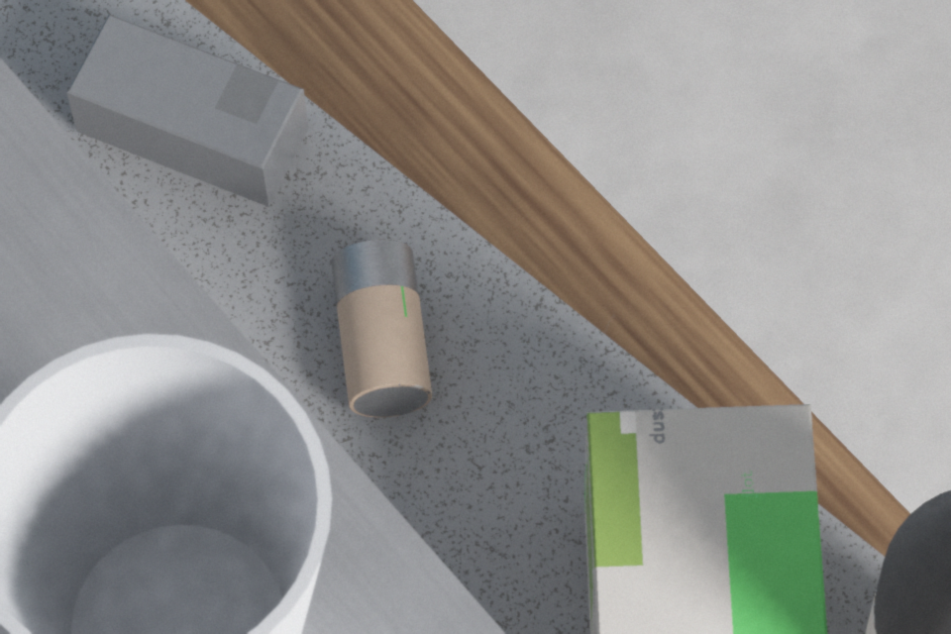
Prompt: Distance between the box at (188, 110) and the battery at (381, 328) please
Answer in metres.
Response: 0.097 m

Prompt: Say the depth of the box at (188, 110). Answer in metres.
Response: 1.191 m

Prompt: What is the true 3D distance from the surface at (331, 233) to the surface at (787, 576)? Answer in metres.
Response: 0.214 m

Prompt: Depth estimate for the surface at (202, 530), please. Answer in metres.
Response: 0.906 m

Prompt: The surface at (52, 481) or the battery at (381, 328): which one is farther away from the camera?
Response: The battery at (381, 328)

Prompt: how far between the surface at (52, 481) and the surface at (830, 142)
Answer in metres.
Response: 1.117 m

